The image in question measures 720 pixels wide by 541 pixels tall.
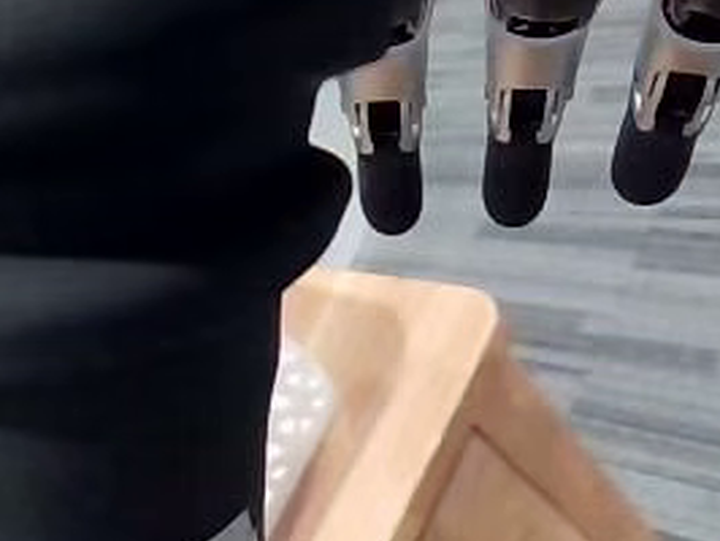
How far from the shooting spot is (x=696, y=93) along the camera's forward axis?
0.464 ft

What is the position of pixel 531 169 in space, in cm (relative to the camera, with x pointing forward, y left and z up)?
(17.8, -3.7, 2.1)

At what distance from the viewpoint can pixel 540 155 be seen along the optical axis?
17.6 cm

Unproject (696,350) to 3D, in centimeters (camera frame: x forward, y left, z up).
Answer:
(72.3, -30.6, -7.2)

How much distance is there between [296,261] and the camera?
6.4 centimetres

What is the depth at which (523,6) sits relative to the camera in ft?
0.419

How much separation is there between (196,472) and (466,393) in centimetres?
24.1

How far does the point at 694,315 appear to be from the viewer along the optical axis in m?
0.747

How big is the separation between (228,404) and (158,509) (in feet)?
0.034

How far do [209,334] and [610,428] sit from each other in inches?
28.04

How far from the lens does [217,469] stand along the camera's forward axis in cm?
6.7

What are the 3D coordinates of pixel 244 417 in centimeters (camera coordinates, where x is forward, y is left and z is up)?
(6.9, 1.0, -1.3)

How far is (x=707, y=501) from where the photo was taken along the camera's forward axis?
0.637 metres

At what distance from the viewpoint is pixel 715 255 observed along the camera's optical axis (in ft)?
2.548

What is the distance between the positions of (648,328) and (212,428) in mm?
755

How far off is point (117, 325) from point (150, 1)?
0.067ft

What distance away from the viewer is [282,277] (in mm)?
63
